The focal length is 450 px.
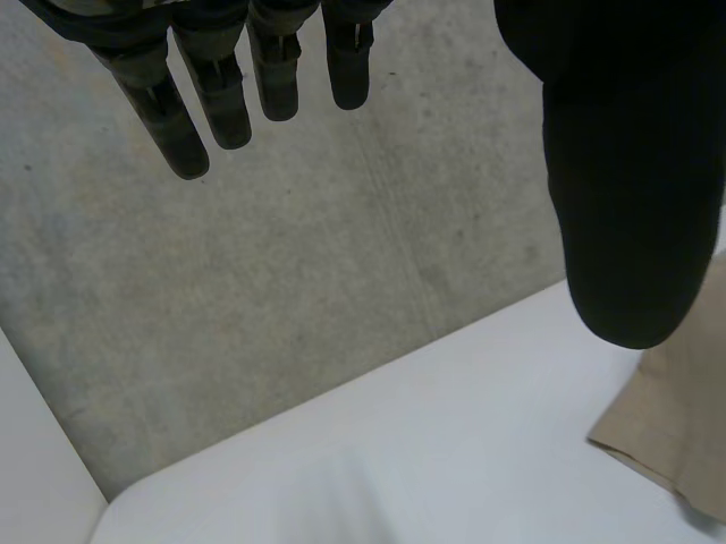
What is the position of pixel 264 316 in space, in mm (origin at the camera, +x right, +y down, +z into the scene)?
(-153, 63, 687)

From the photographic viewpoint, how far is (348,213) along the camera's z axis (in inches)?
27.31

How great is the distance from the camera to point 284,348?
0.702 metres

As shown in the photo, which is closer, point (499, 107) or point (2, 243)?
point (2, 243)

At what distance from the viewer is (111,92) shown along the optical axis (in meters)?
0.593

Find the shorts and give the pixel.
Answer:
(681, 421)

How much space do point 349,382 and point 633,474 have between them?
0.437 m

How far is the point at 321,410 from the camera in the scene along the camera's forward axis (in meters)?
0.666

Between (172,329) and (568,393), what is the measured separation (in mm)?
540

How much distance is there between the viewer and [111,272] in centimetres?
62.8

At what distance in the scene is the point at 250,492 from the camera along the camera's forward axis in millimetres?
534

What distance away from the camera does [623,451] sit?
385 millimetres

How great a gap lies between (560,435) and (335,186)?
45.2cm

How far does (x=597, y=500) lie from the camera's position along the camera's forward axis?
353 mm

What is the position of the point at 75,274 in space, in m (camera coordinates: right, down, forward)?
(-0.403, -0.001, 0.617)

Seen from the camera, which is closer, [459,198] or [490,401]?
[490,401]

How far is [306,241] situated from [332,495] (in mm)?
362
